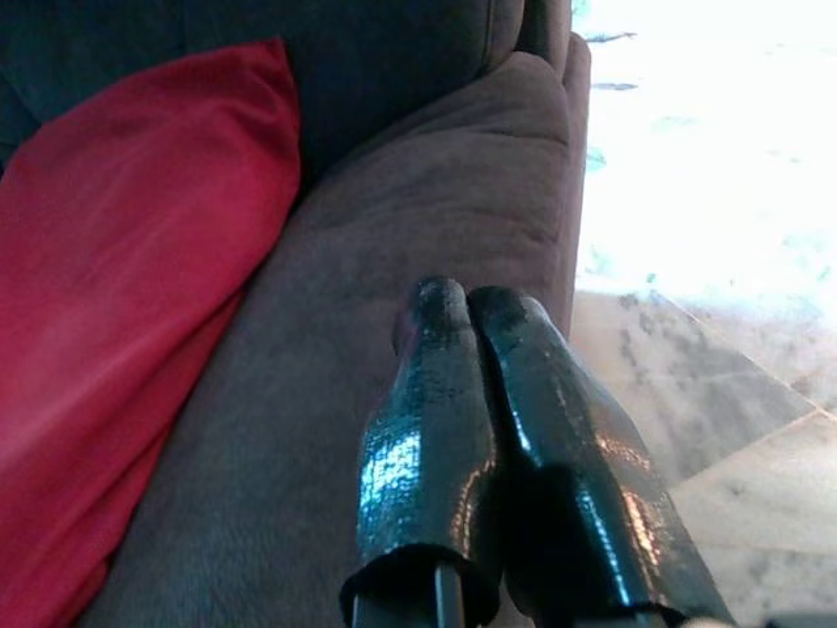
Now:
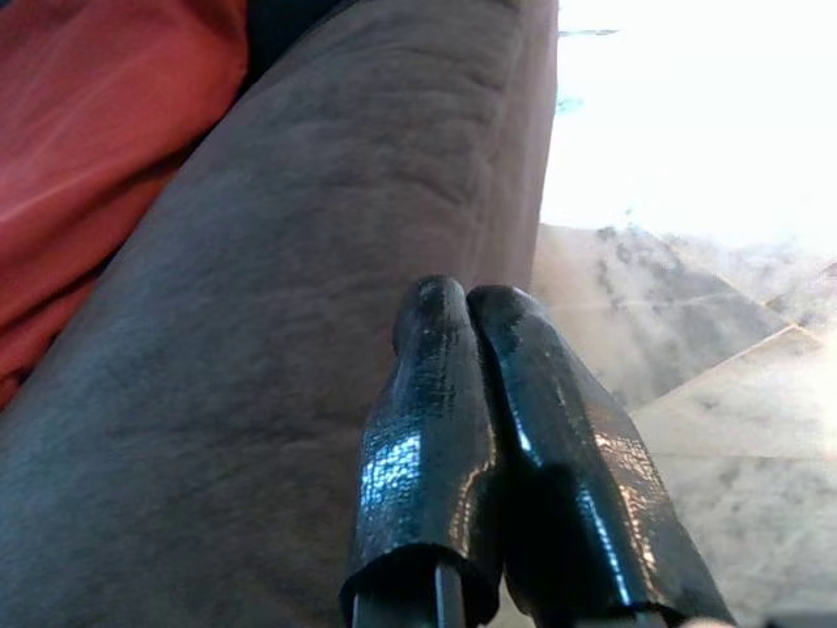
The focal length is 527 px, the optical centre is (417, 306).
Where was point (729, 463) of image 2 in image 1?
[758, 556]
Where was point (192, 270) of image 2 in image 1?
[284, 480]
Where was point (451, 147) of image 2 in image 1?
hidden
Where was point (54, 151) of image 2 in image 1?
[125, 295]
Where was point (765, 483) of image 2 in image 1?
[796, 580]
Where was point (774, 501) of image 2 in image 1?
[807, 601]
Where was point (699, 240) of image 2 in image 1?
[722, 312]
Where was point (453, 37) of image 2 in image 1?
[510, 189]
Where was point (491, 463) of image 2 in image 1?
on the gripper
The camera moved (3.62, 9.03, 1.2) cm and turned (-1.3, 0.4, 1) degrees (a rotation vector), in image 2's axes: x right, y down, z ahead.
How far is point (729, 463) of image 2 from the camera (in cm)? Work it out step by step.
In image 1: (758, 556)
Lens distortion: small
Corrected for the turn = (758, 556) rotated by (1.3, -0.4, -1) degrees = (753, 535)
Disparity in y = 535 - 463 = 72 px
Pixels from centre = 535 - 306 = 229 px
Depth = (focal length × move down - pixels from centre × move ahead) / disparity = (527 × 9.03 - 229 × 1.2) / 72 = (4758.81 - 274.8) / 72 = 4484.01 / 72 = 62.3 cm
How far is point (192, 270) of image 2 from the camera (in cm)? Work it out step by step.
In image 1: (284, 480)
Lens distortion: small
Corrected for the turn = (284, 480) rotated by (1.3, -0.4, -1) degrees = (284, 469)
Disparity in y = 469 - 270 = 199 px
Pixels from centre = 469 - 306 = 163 px
Depth = (focal length × move down - pixels from centre × move ahead) / disparity = (527 × 9.03 - 163 × 1.2) / 199 = (4758.81 - 195.6) / 199 = 4563.21 / 199 = 22.9 cm
